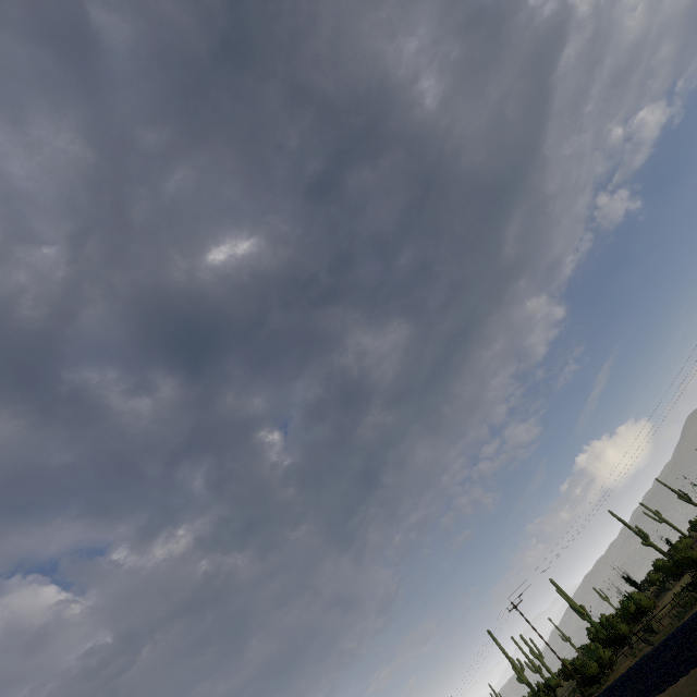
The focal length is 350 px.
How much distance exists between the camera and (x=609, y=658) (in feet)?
97.0

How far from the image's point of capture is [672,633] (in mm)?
22406

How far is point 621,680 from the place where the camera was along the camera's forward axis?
80.3 ft

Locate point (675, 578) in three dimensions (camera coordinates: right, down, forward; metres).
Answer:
(33.31, 23.44, 35.47)

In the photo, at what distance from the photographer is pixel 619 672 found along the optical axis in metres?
27.2

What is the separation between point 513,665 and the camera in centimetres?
5484

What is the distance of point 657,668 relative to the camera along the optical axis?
63.7 feet

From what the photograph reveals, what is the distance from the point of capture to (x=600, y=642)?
132ft

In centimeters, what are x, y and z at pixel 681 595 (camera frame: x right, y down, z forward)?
(2603, 1930, 2727)

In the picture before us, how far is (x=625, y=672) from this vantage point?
25141 mm

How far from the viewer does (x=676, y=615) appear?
23578 millimetres

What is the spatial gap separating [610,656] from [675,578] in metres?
12.9

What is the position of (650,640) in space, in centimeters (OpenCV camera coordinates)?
(2118, 2049, 2442)

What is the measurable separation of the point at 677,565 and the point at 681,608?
15198 mm
